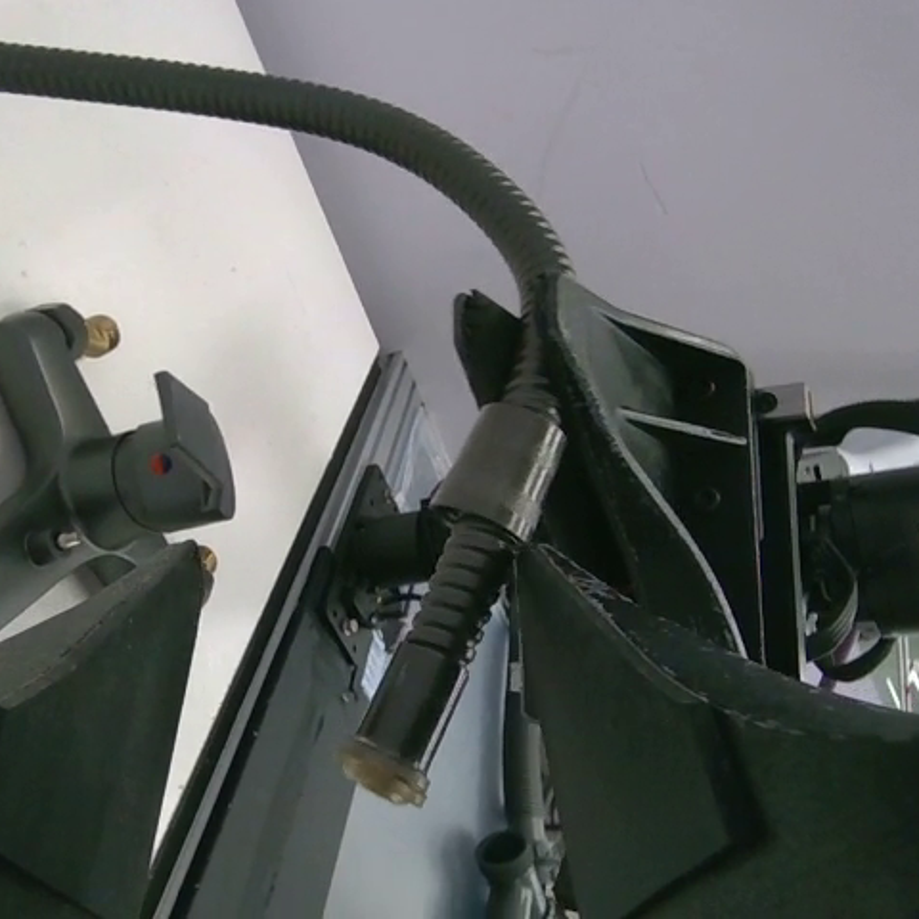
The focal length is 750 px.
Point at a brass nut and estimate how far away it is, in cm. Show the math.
Position in the image: (385, 772)
Edges: (343, 751), (423, 796)
Apparent size = √((423 − 343)² + (796 − 751)²) = 92 px
Physical size ≈ 1.5 cm
Distance = focal length × physical size ÷ apparent size = 750 × 1.5 ÷ 92 = 12.2 cm
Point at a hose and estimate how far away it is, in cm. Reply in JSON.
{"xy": [134, 81], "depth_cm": 18.7}
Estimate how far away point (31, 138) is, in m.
0.394
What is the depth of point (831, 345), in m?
0.787
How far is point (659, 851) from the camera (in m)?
0.075
